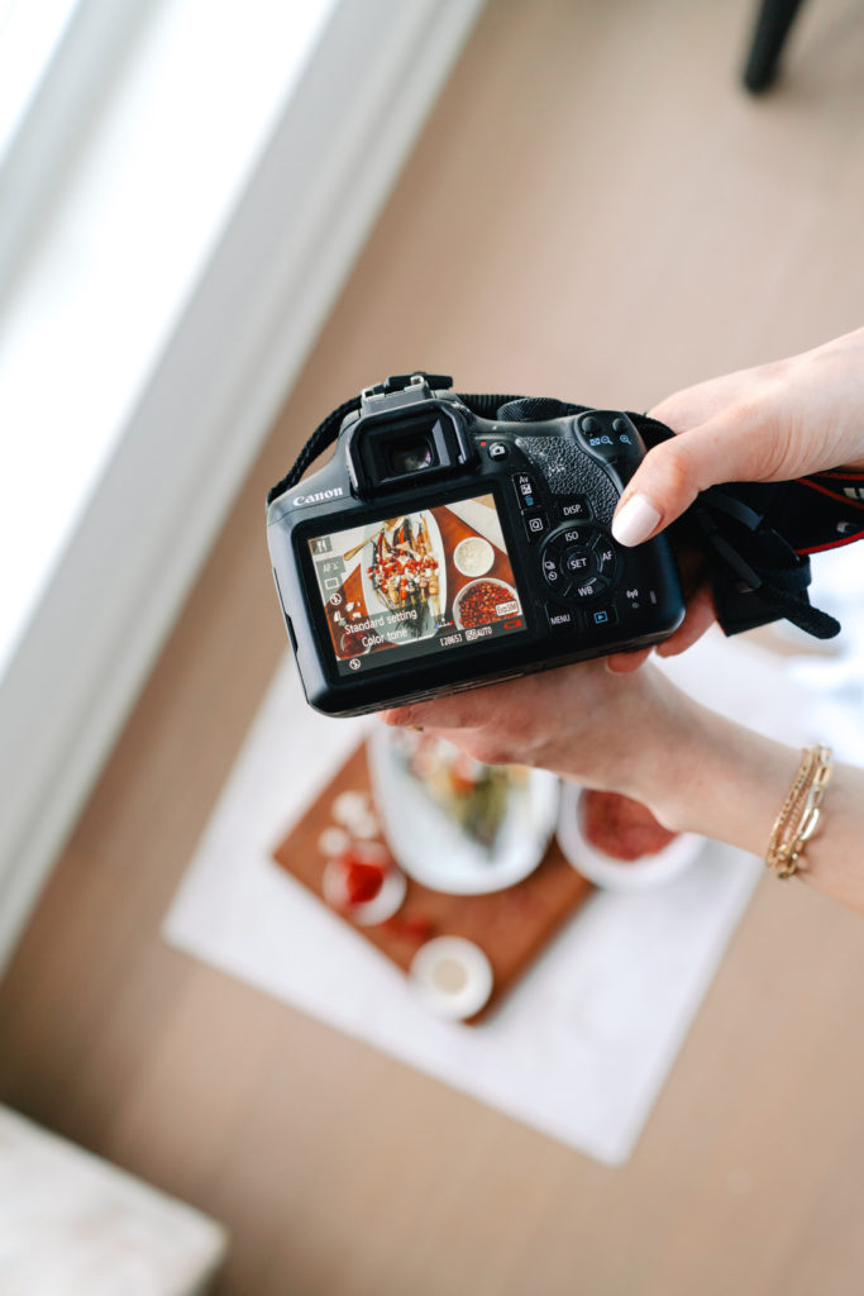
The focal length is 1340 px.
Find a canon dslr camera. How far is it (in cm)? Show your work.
Location: (462, 544)
Opposite edges: (275, 572), (663, 537)
Apparent size = sqrt((663 - 275)^2 + (572 - 537)^2) = 390 px
Actual size ≈ 12.3 cm
Distance = focal length * actual size / apparent size = 1340 * 12.3 / 390 = 42.3 cm
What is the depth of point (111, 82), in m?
0.605
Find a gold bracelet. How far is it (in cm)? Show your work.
Location: (800, 811)
Opposite edges: (777, 876), (822, 746)
Apparent size = sqrt((822 - 777)^2 + (876 - 746)^2) = 138 px
Actual size ≈ 5.0 cm
Distance = focal length * actual size / apparent size = 1340 * 5.0 / 138 = 48.6 cm
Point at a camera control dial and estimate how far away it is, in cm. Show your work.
Location: (580, 562)
Opposite edges: (548, 539), (610, 587)
Apparent size = sqrt((610 - 548)^2 + (587 - 539)^2) = 78 px
Actual size ≈ 2.5 cm
Distance = focal length * actual size / apparent size = 1340 * 2.5 / 78 = 42.9 cm
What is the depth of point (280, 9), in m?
0.623
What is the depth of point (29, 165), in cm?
59.3
